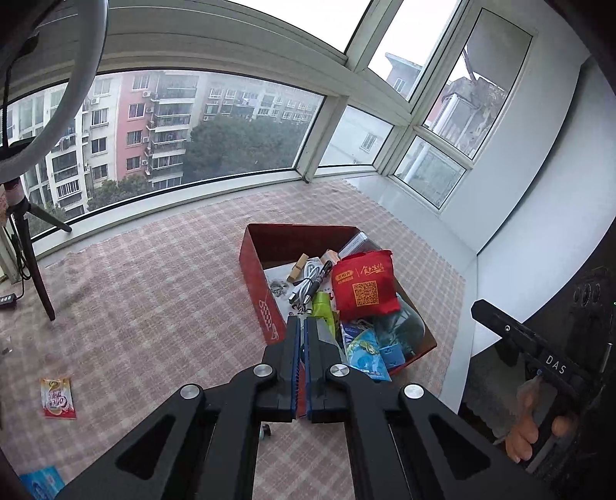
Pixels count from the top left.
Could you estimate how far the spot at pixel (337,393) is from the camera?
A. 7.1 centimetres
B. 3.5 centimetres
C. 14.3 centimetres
A
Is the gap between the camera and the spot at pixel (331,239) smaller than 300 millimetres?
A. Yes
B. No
B
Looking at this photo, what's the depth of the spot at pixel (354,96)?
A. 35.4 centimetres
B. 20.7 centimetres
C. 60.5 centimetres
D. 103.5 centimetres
C
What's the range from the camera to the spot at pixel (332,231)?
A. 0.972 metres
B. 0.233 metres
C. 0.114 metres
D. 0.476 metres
D
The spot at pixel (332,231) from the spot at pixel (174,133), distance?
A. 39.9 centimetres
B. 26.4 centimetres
A
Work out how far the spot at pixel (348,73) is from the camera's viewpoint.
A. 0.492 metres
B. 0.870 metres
A
